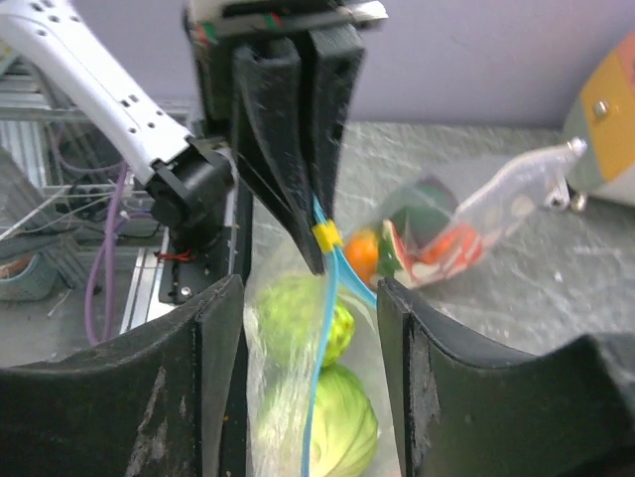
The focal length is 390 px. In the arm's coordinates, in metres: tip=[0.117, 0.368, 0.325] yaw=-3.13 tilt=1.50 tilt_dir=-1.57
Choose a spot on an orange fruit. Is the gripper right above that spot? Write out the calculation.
Orange fruit: pixel (362, 254)
Spot straight below the gripper: (301, 372)
Offset right in the image ~ 0.070 m
Offset up in the image ~ 0.171 m
Image right, in the arm's axes = (cos(yaw), sin(yaw)) = (cos(-3.13), sin(-3.13)) = (-1.000, -0.012)
Image up, in the arm's axes = (-sin(yaw), cos(yaw)) = (0.012, -1.000)
Move = offset right * image right + offset up * image up = 0.070 * (-1.000, -0.012) + 0.171 * (0.012, -1.000) = (-0.068, -0.172) m
New position = tip + move = (0.117, 0.368) + (-0.068, -0.172) = (0.049, 0.196) m
Distance to move = sqrt((-0.068)**2 + (-0.172)**2) = 0.185 m
Lined up (within 0.02 m)? 0.185 >= 0.02, so no
